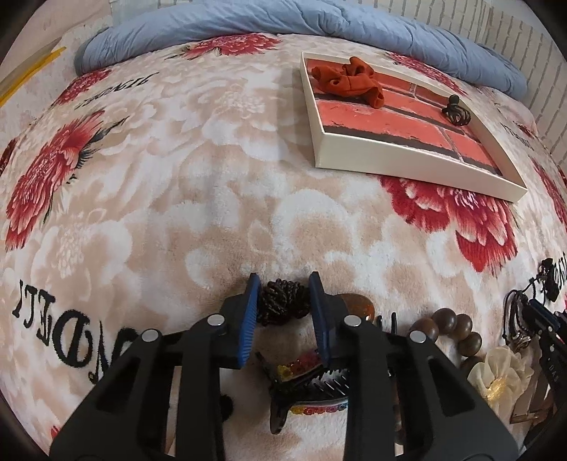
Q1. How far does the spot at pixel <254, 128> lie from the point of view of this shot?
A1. 0.193 meters

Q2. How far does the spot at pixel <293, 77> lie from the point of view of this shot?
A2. 0.270 meters

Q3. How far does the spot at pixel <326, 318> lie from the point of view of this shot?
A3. 0.081 meters

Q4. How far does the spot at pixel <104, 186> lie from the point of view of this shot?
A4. 0.153 meters

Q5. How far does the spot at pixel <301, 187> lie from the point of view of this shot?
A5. 0.161 meters

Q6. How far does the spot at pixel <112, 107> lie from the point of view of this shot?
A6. 0.239 meters

